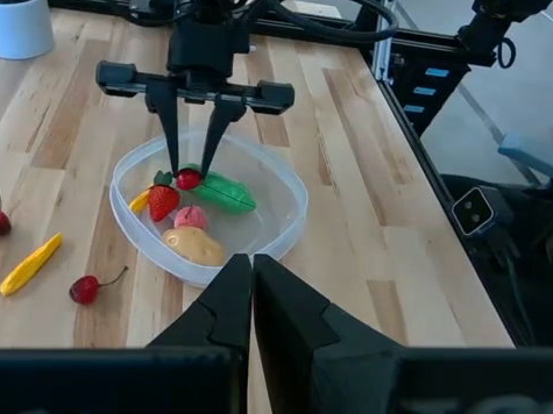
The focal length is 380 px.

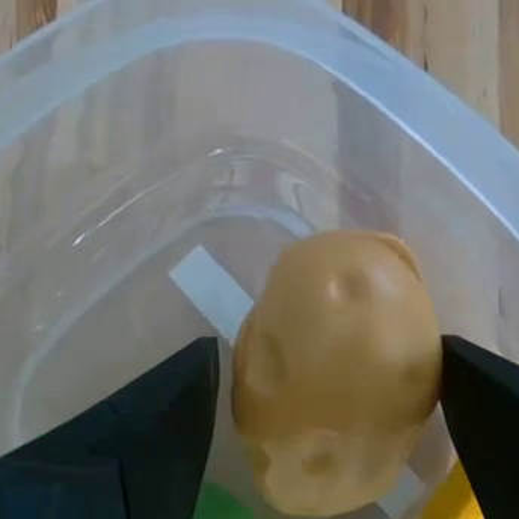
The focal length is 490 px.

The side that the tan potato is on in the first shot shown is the left.
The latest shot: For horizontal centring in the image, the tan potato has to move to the left.
